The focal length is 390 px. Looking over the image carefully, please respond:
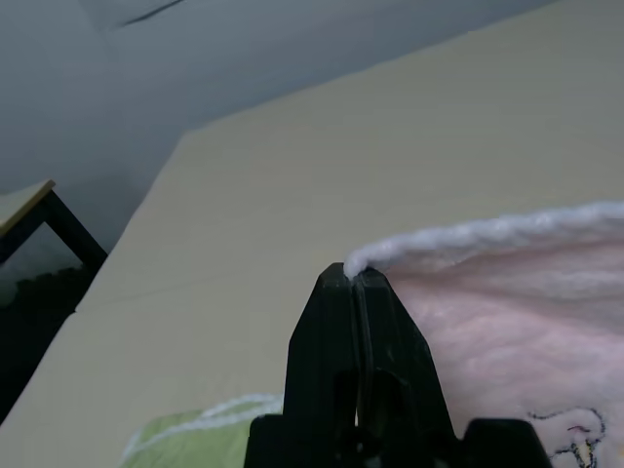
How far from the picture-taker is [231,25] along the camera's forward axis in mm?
952

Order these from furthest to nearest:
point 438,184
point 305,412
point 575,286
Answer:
point 438,184
point 575,286
point 305,412

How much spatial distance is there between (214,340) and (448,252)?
0.881ft

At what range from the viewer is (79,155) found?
1264 mm

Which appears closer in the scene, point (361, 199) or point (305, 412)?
point (305, 412)

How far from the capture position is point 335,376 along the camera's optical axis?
0.075m

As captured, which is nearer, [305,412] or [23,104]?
[305,412]

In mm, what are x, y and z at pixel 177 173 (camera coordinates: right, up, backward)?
(-252, 123, -707)

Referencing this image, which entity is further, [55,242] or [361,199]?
[55,242]

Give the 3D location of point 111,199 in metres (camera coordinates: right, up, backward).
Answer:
(-0.731, 0.147, -1.376)

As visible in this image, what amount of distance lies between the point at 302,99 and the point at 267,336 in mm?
591

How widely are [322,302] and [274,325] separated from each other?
257mm

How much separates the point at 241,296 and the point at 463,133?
339mm

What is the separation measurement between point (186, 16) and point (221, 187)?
0.626m

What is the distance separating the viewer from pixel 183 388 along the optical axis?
321 mm

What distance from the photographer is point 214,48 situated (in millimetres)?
989

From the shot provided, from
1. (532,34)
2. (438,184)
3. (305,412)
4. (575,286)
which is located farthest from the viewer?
(532,34)

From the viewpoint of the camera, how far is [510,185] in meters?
0.382

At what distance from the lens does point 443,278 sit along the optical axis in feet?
0.480

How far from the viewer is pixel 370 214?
0.419 meters

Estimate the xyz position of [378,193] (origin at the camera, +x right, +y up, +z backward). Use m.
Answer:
(0.074, 0.053, -0.445)

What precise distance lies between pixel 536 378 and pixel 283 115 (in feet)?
2.292

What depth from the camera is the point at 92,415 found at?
1.082ft
